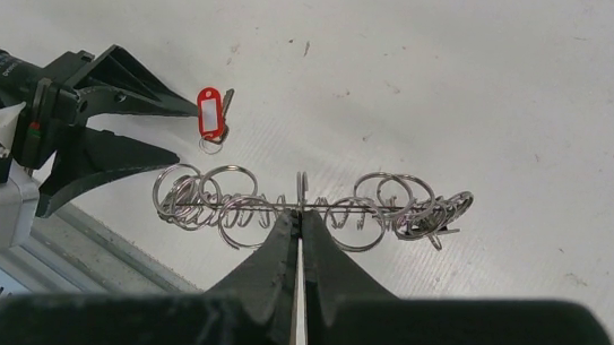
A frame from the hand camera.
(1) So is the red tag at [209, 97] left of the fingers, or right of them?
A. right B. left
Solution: B. left
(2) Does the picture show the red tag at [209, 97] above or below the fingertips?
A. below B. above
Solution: B. above
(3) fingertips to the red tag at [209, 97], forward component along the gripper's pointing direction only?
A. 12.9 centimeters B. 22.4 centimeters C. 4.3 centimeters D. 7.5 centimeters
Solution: B. 22.4 centimeters
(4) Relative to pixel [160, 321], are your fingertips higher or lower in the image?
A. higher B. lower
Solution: A. higher
